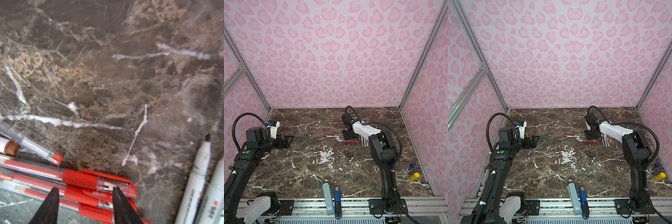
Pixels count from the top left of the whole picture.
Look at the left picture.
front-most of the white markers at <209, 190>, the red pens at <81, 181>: The red pens
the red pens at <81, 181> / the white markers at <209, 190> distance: 0.11 m
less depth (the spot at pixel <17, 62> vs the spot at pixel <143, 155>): The spot at pixel <17, 62>
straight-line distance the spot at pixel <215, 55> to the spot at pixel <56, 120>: 0.15 m
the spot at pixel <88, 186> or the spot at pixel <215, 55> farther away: The spot at pixel <215, 55>
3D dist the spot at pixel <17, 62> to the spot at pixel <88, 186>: 0.12 m
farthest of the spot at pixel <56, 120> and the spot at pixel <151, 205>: The spot at pixel <151, 205>
